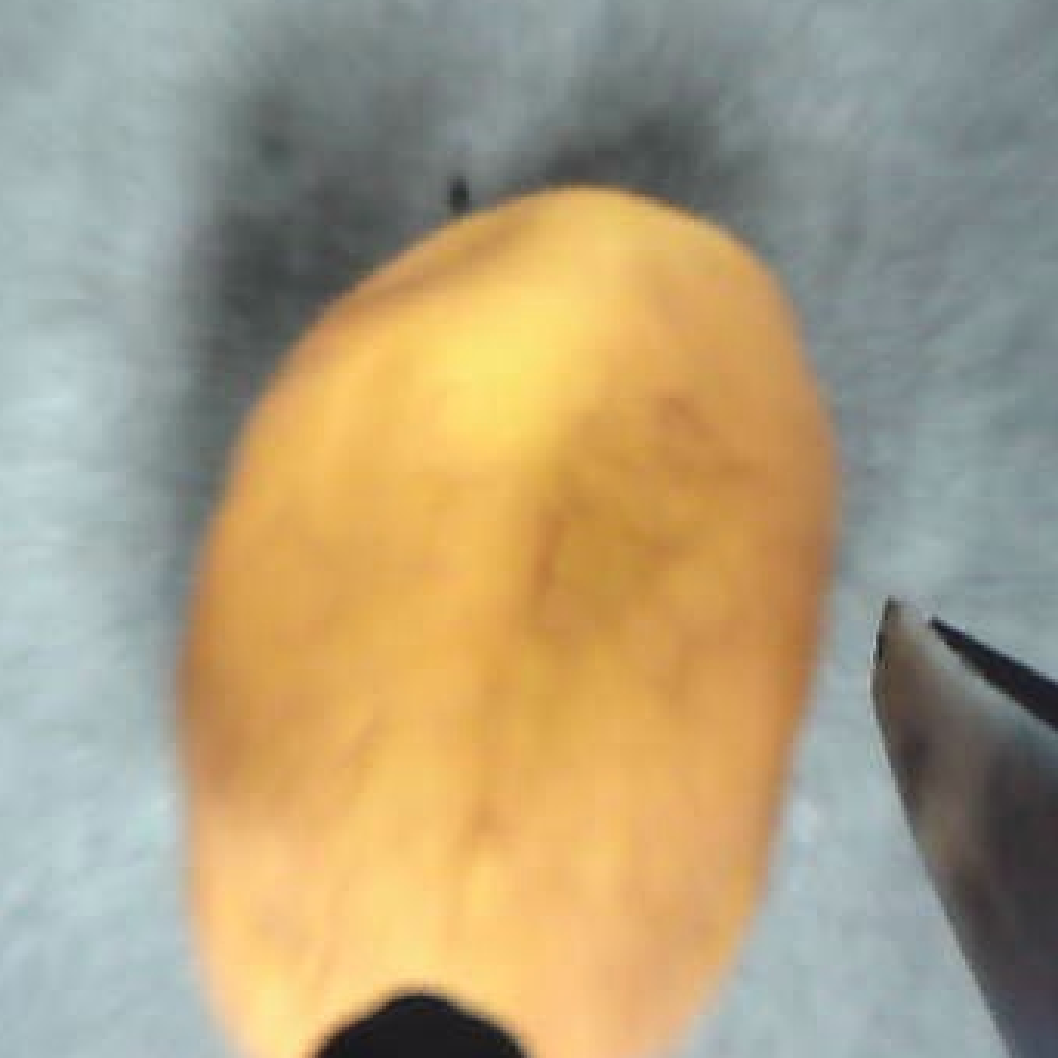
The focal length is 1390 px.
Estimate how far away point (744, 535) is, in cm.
11.6
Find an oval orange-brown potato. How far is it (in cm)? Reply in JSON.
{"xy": [519, 541], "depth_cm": 10.8}
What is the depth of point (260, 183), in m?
0.176
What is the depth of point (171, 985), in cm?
18.0
